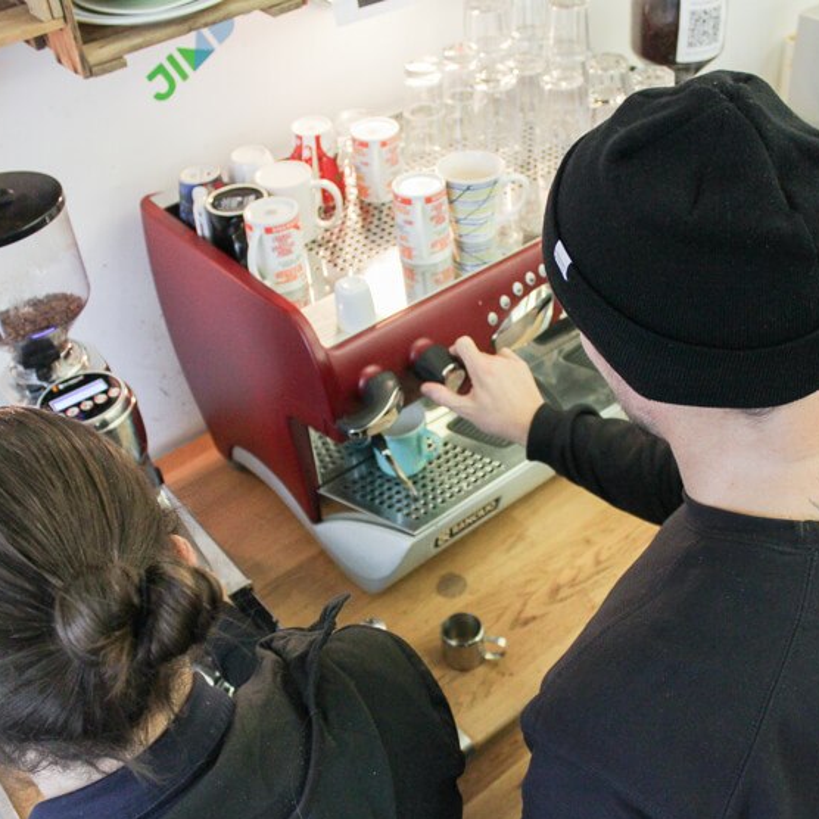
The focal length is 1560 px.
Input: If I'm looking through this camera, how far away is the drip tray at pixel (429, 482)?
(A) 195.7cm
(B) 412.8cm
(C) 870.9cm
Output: A
